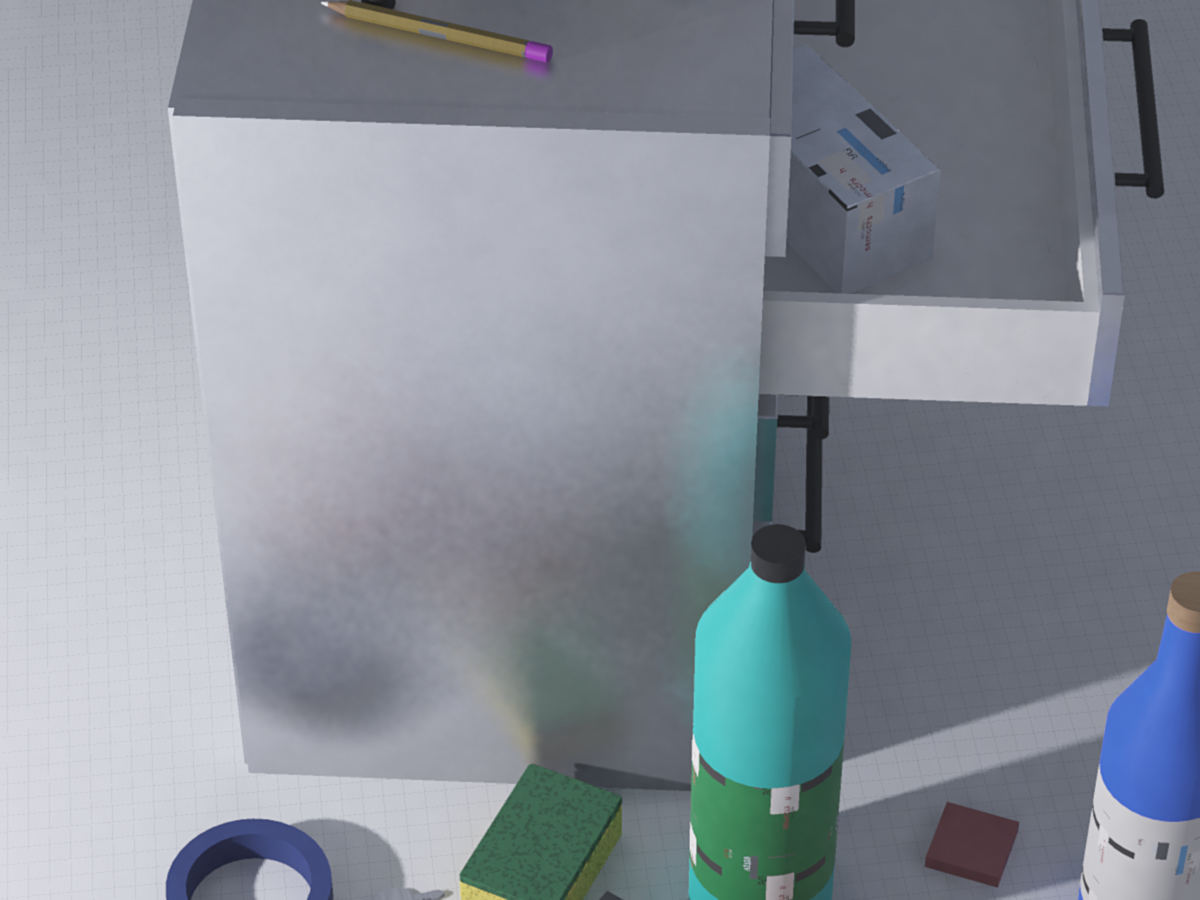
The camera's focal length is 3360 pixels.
foreground pick, point column 251, row 267 vs point column 948, row 50: point column 251, row 267
depth of point column 455, row 550: 1.97m
camera range to the pencil seen at column 443, row 30: 1.79m
the bottle seen at column 768, row 731 distance from the tile seen at column 972, row 844: 0.25m
nearest pick (point column 608, row 199, the tile seen at column 972, row 844): point column 608, row 199
